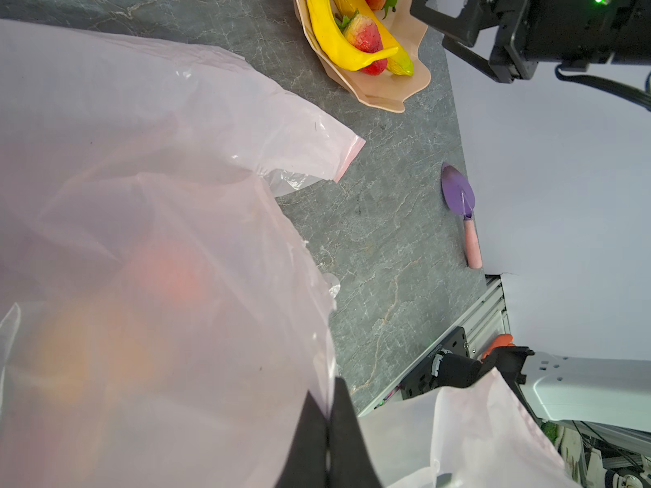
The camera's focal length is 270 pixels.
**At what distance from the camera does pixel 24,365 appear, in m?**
0.181 m, roughly.

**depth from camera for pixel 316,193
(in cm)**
The camera is 35.4 cm from pixel 316,193.

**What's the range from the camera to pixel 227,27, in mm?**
291 mm or so.

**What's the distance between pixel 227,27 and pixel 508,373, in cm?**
About 50.2 cm apart.

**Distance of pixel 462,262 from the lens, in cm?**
It's about 57.9 cm away.

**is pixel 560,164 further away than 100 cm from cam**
Nope

